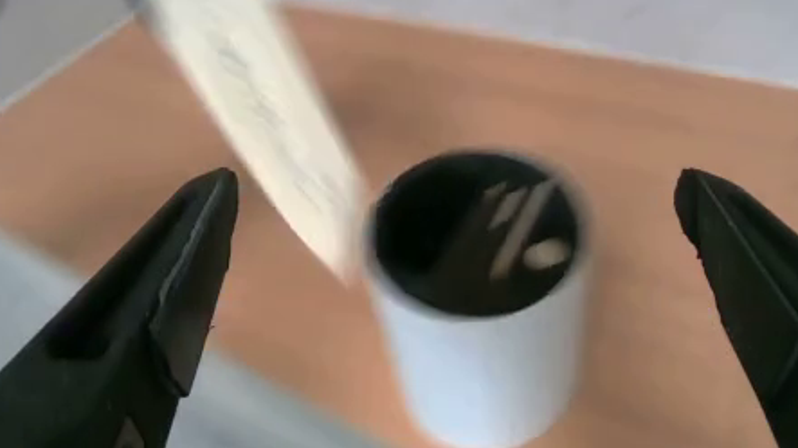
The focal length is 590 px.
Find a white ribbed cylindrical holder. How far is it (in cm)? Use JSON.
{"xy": [485, 346], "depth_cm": 35.5}
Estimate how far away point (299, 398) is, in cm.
54.7
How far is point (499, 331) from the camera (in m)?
0.346
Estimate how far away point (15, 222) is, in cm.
80.8
